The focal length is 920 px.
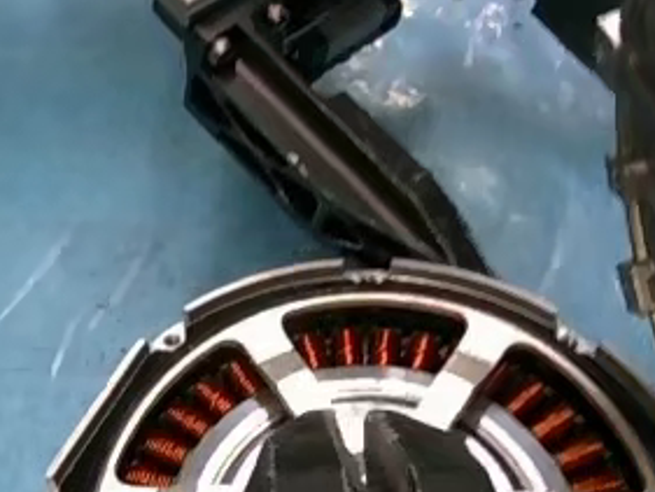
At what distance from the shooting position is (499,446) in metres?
0.122

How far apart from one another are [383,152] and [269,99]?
23 millimetres

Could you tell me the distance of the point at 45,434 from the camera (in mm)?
182

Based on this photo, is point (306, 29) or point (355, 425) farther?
point (306, 29)

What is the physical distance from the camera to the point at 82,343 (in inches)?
7.80

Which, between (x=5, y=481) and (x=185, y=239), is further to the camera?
(x=185, y=239)

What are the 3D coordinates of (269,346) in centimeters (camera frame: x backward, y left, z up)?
(-12.7, 0.8, -1.4)

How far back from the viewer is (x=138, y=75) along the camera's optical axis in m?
0.264

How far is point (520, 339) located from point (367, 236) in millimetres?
41

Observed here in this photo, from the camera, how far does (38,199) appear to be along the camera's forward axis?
0.229m

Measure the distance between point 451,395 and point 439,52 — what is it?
0.533 feet

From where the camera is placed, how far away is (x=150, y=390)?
0.123 meters

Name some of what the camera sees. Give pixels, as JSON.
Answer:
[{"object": "spoked rotor", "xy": [499, 460]}]

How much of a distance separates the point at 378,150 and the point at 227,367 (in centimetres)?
5.5

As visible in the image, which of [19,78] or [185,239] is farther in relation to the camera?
[19,78]

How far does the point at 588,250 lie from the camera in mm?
216

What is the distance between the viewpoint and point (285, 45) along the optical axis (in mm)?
182

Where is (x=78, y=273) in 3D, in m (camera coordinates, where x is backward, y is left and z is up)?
(-0.212, 0.058, -0.007)
